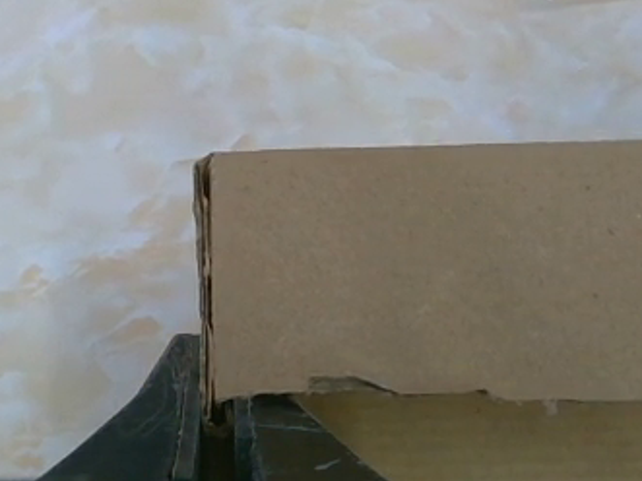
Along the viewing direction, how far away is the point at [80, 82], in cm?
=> 24.6 cm
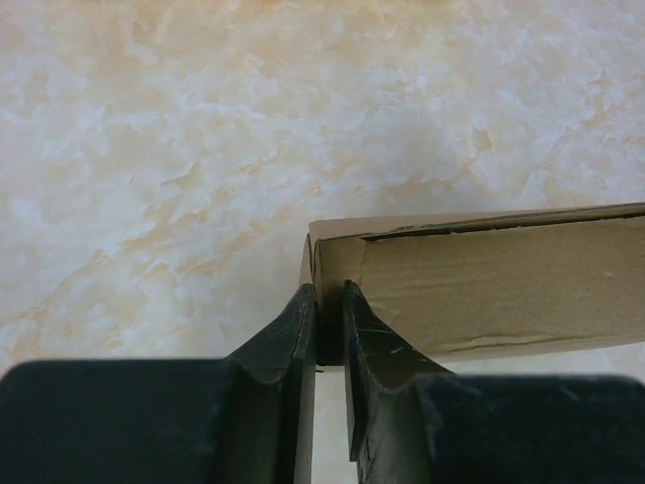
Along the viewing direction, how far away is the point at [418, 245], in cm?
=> 14.7 cm
